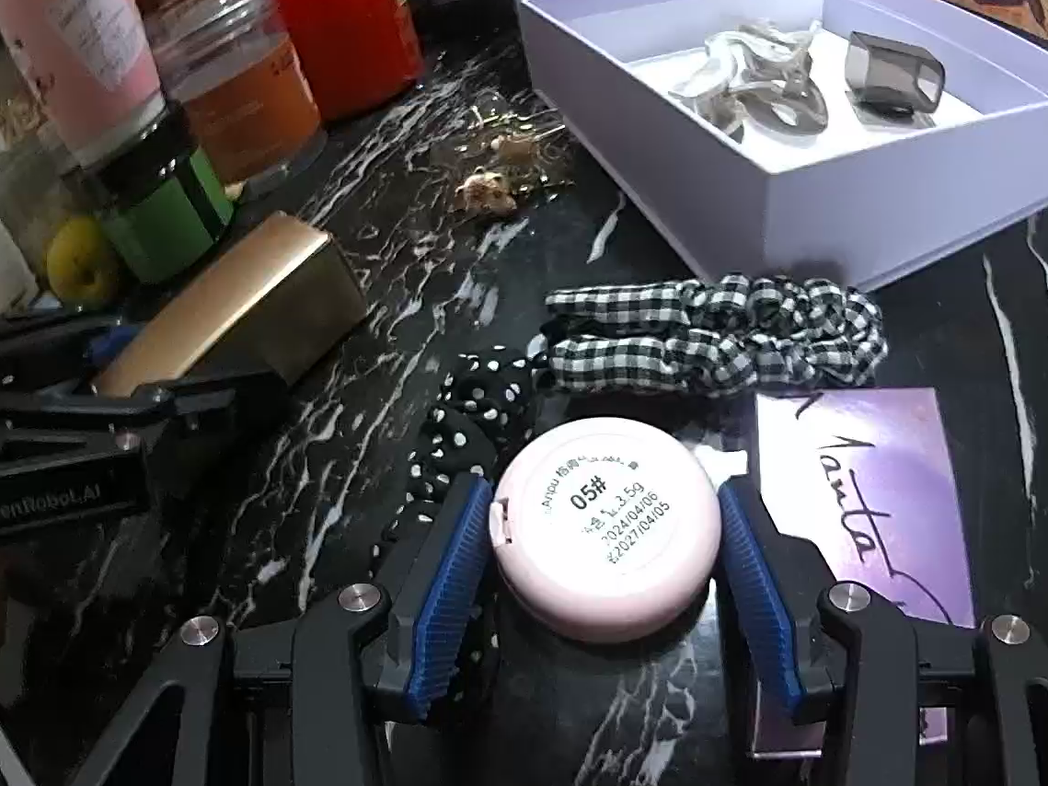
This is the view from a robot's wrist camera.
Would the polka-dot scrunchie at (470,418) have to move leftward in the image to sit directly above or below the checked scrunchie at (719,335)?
no
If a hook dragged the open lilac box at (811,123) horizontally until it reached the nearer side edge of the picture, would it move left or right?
right
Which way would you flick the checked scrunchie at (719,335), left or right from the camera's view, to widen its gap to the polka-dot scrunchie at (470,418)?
right
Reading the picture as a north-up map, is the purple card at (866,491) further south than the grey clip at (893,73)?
yes
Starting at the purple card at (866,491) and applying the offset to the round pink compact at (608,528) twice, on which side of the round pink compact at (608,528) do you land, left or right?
left
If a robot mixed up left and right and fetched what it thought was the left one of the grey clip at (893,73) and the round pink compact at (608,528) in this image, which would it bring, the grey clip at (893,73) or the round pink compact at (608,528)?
the grey clip
